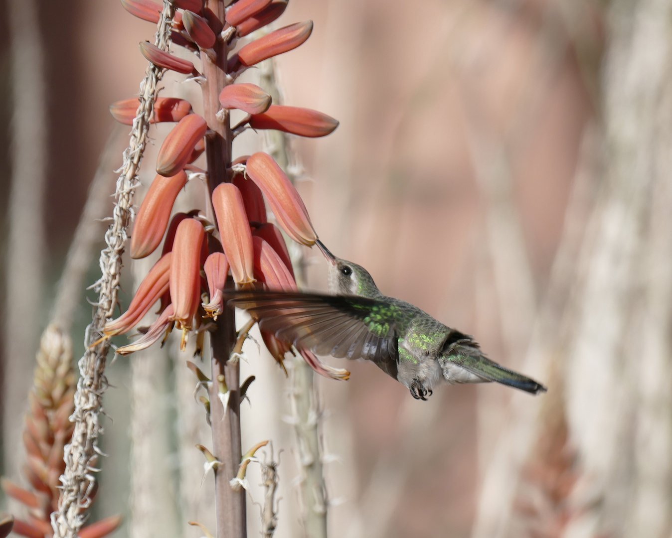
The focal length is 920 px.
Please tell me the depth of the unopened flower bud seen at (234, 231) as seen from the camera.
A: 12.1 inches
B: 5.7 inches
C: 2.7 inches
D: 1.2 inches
A: 12.1 inches
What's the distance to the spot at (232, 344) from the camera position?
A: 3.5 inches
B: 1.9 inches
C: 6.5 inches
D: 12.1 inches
D: 12.1 inches
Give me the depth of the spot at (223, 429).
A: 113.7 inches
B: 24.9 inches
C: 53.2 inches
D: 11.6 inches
D: 11.6 inches
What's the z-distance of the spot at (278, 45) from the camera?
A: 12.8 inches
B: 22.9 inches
A: 12.8 inches
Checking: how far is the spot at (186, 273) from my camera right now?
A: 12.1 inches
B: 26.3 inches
A: 12.1 inches
